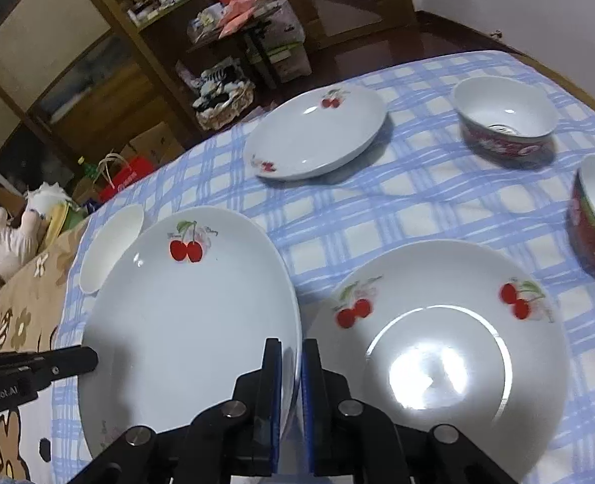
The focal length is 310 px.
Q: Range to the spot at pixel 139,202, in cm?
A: 48.8 cm
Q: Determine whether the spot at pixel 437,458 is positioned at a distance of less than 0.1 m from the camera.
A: yes
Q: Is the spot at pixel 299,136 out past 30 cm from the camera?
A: yes
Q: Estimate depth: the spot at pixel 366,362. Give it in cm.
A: 20.3 cm
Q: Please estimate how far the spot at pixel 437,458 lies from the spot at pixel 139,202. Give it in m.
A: 0.547 m
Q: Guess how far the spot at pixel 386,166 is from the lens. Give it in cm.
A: 30.5 cm
